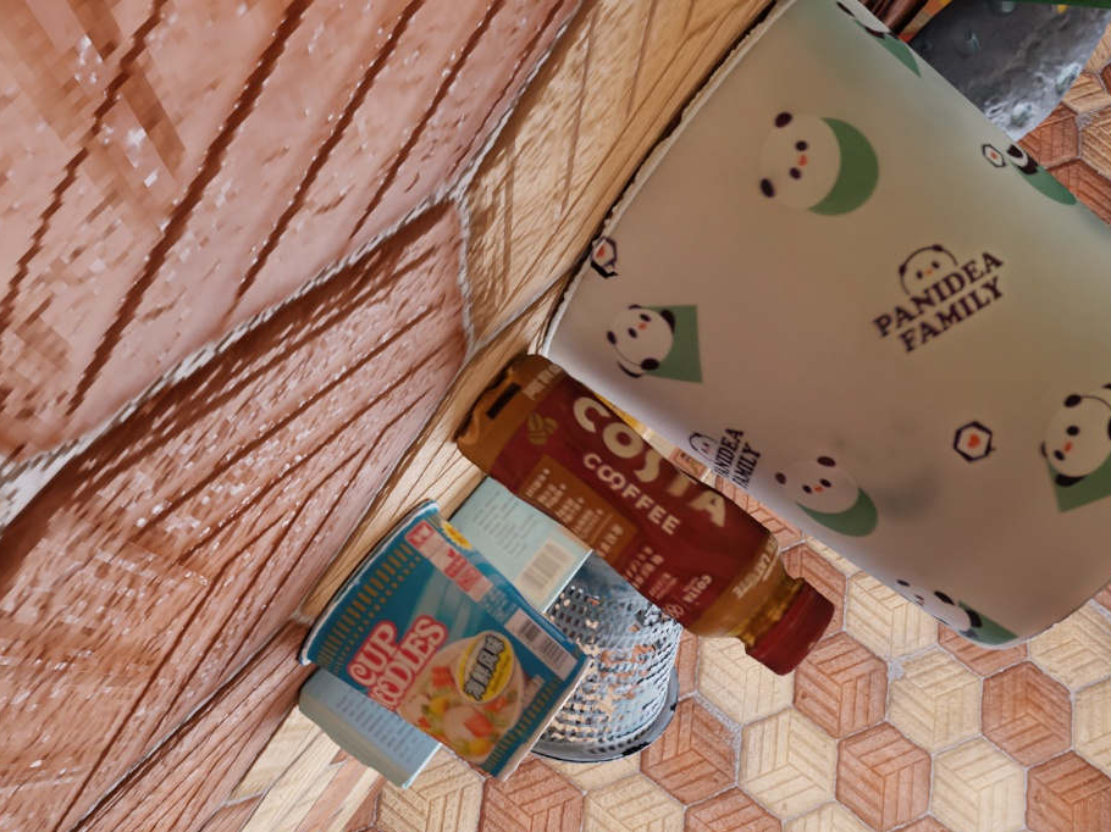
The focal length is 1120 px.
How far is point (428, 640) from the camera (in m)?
0.479
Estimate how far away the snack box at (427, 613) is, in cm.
62.7
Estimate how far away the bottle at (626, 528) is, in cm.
48.9
